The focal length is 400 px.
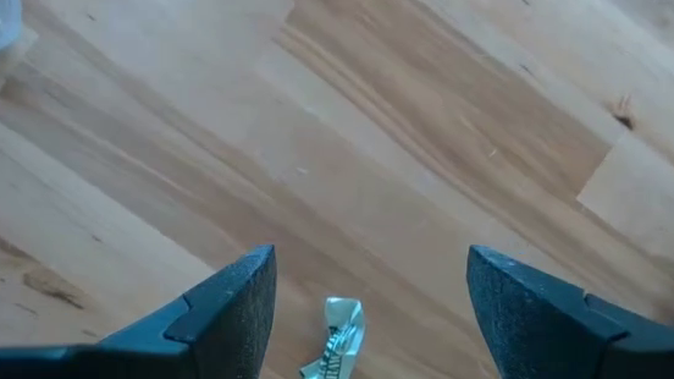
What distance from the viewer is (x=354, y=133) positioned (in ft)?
0.63

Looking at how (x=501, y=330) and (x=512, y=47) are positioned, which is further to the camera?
(x=512, y=47)

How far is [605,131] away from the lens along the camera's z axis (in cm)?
19.9

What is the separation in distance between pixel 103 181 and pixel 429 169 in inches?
6.14

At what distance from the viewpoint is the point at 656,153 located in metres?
0.20

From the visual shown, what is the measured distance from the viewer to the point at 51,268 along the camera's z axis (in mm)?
187

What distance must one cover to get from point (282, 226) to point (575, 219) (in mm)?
147

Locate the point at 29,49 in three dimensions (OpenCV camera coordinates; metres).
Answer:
(-0.143, -0.065, 0.184)

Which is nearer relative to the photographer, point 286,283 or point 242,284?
point 242,284

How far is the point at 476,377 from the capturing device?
19.9 centimetres

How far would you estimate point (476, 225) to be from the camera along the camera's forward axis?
0.646 feet

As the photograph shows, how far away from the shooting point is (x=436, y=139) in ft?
0.64

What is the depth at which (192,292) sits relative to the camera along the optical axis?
0.254ft

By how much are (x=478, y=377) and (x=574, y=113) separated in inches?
5.58

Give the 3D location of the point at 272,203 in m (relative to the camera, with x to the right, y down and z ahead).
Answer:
(-0.031, 0.007, 0.192)

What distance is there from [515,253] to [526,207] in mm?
24

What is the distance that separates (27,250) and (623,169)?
295 mm

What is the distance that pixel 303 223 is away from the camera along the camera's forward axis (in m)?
0.19

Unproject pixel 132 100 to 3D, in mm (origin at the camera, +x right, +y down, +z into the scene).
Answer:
(-96, -42, 187)

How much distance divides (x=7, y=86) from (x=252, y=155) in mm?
117

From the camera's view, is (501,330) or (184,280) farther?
(184,280)
